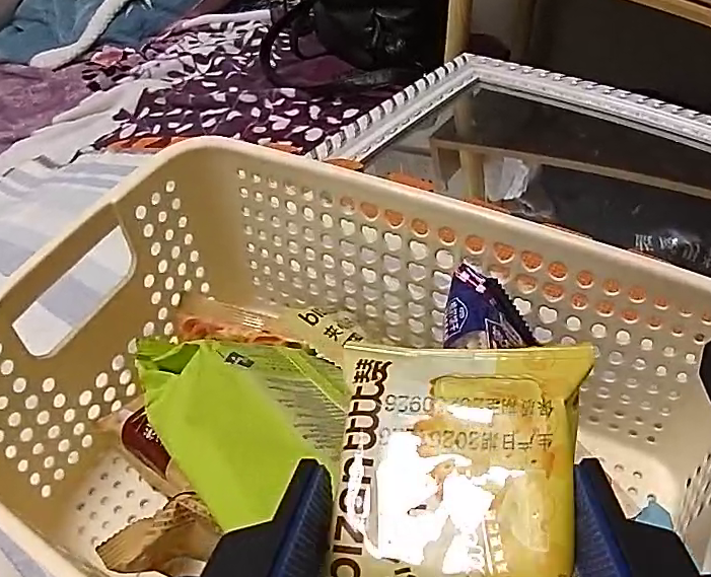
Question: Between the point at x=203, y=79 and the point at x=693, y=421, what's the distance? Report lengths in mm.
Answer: Around 799 mm

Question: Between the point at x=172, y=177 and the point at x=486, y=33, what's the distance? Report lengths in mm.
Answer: Around 798 mm

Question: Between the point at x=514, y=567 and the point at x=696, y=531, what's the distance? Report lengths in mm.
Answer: Around 130 mm

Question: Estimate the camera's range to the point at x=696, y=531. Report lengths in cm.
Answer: Around 18.5 cm

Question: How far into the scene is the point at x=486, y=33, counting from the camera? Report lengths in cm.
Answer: Around 93.8 cm

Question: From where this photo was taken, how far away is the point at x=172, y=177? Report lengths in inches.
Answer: Around 11.4 in

